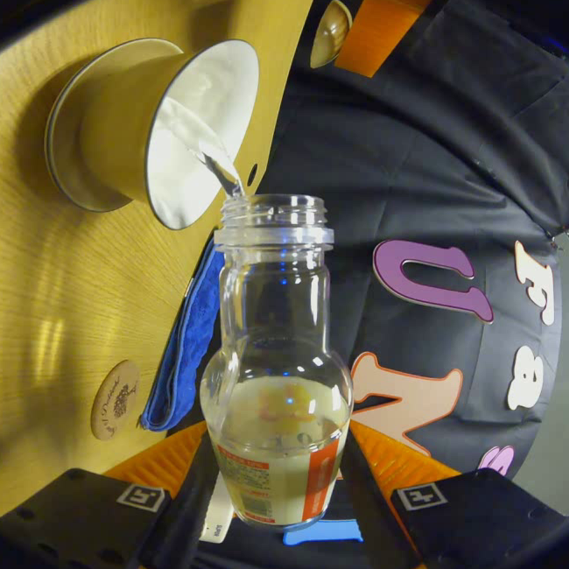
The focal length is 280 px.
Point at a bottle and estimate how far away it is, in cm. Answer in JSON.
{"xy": [276, 361], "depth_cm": 8.2}
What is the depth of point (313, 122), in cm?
67.2
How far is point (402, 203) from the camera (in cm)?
73.5
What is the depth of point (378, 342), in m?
0.595
